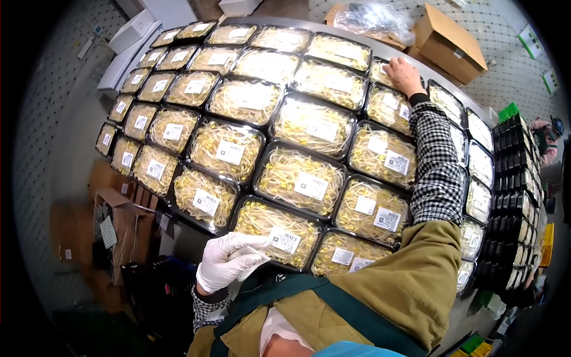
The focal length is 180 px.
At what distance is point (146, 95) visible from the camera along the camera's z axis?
0.42 metres

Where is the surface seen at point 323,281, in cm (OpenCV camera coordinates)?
(4.7, 17.0, 27.4)

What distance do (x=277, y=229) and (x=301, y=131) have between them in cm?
21.2

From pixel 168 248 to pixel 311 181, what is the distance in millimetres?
1812

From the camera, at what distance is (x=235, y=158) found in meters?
0.37

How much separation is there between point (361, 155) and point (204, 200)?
35.4cm

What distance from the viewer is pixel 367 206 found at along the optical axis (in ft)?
1.16

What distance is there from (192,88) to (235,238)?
1.368ft

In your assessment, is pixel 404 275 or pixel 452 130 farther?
pixel 452 130

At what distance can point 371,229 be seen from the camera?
356 millimetres

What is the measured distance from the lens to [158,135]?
15.22 inches

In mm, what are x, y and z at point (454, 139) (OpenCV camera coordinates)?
(461, -119, 371)

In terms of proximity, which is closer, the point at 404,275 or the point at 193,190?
the point at 404,275

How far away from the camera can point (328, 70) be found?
0.40 meters

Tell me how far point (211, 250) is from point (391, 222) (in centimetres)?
34.9

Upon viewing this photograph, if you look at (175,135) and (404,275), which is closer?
(404,275)

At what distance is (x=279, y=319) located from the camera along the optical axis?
22.0 cm

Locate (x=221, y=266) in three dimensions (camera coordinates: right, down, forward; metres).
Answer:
(-0.104, 0.120, 0.223)

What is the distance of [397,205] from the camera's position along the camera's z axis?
357 mm

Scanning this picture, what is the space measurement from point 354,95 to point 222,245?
41.3 cm

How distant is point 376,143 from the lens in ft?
1.22
